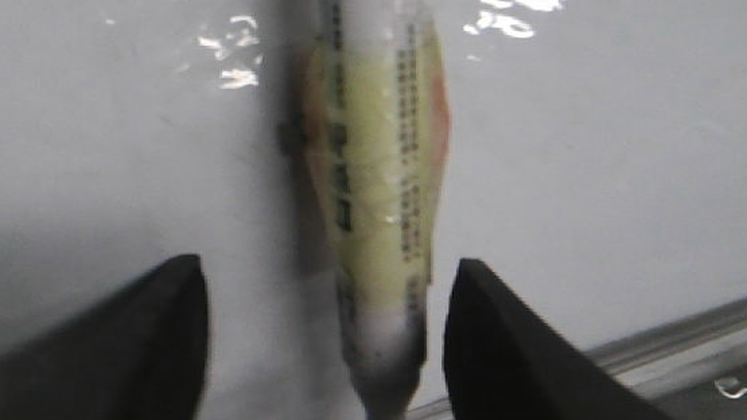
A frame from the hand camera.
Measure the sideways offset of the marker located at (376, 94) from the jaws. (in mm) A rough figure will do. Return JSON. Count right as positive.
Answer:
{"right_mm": 7}
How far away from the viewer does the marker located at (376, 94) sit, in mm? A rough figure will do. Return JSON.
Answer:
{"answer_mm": 101}
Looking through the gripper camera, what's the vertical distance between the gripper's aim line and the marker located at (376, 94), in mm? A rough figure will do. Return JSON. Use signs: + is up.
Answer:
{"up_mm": 39}
